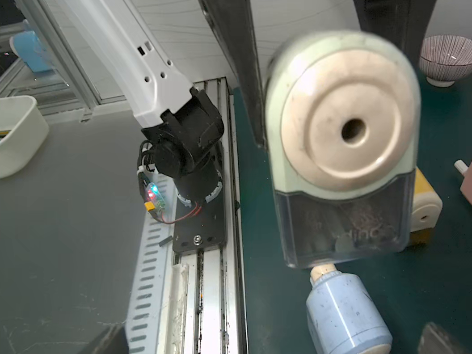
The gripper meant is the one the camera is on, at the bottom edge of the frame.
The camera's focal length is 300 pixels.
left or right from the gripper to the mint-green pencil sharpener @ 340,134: right
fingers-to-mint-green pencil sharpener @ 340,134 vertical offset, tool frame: 6 cm up
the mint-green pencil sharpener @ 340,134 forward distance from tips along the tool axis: 3 cm
